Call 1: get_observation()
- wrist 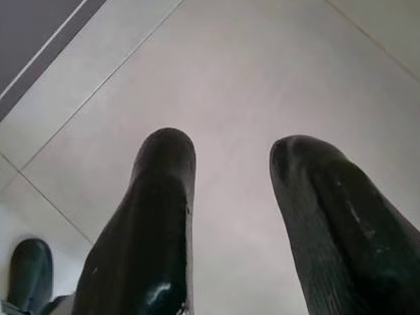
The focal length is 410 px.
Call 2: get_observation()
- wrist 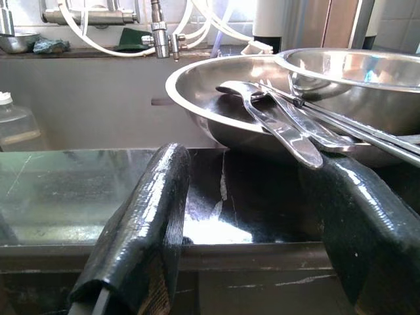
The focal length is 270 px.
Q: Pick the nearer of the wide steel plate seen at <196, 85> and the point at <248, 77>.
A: wide steel plate seen at <196, 85>
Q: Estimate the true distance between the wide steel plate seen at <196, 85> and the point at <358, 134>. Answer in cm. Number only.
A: 13.7
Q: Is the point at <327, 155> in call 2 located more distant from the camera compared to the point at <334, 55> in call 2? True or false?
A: False.
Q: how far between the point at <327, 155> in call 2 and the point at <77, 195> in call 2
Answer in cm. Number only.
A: 11.9
